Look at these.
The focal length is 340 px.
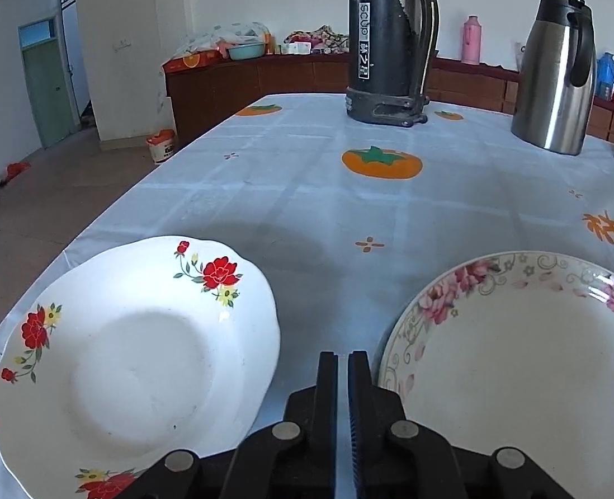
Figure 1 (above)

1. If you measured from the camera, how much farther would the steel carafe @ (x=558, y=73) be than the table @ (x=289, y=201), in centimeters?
5.3 cm
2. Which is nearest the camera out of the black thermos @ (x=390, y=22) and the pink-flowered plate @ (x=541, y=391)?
the pink-flowered plate
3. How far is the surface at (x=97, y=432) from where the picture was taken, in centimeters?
13.3 cm
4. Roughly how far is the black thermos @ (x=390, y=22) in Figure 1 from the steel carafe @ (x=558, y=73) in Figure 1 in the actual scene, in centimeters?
25.8 cm
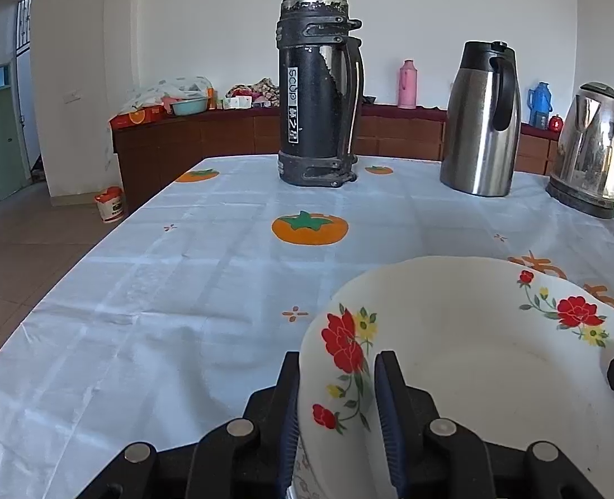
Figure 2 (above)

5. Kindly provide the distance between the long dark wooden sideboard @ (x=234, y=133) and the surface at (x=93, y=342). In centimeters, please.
215.1 cm
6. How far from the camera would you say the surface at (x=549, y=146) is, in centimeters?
186.1 cm
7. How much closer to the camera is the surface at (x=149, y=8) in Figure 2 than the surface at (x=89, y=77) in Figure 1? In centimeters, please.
75.7 cm
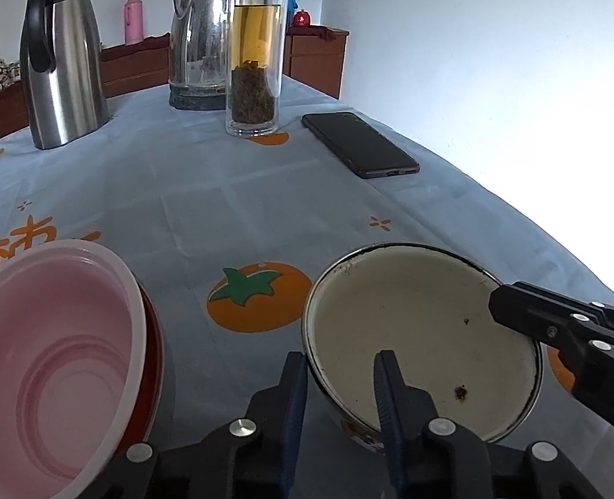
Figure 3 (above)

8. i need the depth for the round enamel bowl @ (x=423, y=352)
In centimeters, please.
15.0 cm
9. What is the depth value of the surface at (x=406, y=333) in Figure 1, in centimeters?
13.6 cm
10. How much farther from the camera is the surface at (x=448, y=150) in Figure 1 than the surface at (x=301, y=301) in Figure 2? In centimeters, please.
11.3 cm
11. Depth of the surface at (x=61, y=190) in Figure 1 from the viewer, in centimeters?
266.3 cm
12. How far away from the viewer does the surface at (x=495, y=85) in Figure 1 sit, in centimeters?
172.1 cm
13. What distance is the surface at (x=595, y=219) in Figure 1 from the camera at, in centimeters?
26.1 cm
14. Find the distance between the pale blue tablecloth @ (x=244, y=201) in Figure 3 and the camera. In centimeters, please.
27.7 cm
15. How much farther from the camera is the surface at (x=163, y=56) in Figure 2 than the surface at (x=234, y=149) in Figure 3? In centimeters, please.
203.3 cm
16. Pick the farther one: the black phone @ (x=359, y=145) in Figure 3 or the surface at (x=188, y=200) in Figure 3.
the black phone @ (x=359, y=145) in Figure 3
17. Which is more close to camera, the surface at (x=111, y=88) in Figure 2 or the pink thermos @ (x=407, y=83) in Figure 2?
the pink thermos @ (x=407, y=83) in Figure 2
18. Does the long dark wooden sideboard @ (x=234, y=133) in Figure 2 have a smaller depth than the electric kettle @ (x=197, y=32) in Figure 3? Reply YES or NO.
NO
